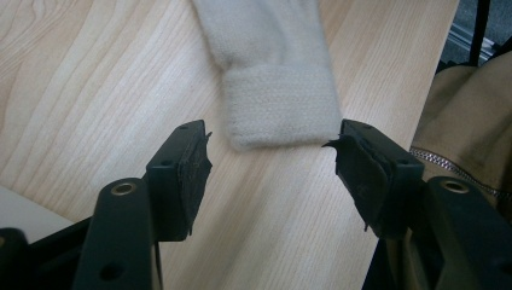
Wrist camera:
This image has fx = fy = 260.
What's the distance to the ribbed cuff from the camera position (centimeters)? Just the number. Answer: 16.8
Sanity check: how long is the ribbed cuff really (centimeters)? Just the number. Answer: 7.5
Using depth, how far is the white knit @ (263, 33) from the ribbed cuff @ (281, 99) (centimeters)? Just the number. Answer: 4.6
